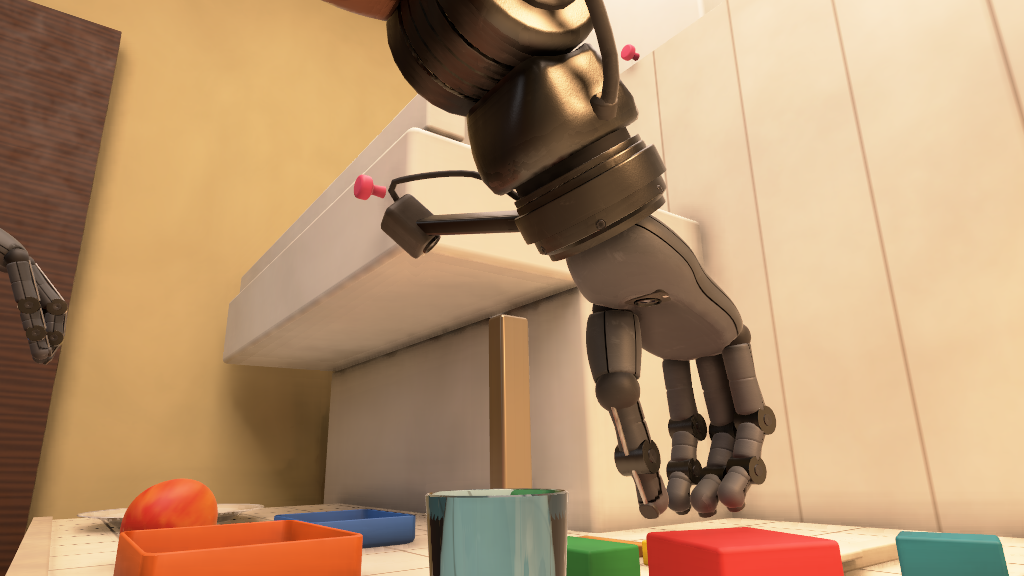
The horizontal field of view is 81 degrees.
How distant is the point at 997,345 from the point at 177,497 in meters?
0.785

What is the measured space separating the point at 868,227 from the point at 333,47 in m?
1.518

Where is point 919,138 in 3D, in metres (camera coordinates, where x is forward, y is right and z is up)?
(0.685, 0.466, 0.171)

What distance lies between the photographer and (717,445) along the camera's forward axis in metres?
0.273

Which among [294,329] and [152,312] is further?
[152,312]

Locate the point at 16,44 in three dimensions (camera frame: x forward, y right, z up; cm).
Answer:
(121.9, -100.8, 49.5)

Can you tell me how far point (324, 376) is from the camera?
4.889 ft

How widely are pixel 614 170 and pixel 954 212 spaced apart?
61.2 centimetres

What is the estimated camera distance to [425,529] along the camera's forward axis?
73.3cm

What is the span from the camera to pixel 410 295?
788 millimetres

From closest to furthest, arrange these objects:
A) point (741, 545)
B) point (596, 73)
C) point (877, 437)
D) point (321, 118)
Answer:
point (741, 545)
point (596, 73)
point (877, 437)
point (321, 118)

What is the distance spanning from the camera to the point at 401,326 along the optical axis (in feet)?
3.165

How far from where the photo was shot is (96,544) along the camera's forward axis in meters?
0.647

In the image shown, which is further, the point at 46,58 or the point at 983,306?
the point at 46,58

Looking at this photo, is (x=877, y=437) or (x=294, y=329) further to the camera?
(x=294, y=329)

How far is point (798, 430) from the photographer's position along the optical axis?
0.748 metres

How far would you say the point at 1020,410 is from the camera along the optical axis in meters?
0.576

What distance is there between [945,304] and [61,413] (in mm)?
1460

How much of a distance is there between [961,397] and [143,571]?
721 mm

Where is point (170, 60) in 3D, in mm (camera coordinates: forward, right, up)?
(1451, -827, 551)

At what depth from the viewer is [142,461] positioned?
1.228 m

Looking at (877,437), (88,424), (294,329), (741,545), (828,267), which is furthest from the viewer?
(88,424)

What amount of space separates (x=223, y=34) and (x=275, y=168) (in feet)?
1.219
